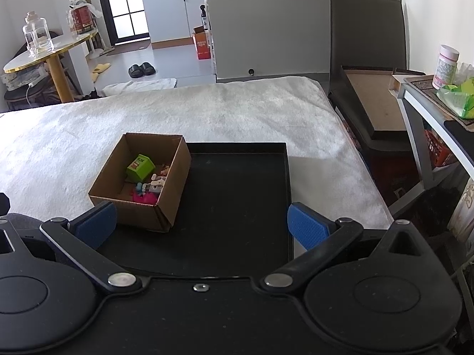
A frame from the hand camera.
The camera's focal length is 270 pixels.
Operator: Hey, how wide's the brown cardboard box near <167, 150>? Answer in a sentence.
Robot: It measures about 17.9 cm.
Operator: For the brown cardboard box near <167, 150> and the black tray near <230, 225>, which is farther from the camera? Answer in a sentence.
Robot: That would be the brown cardboard box.
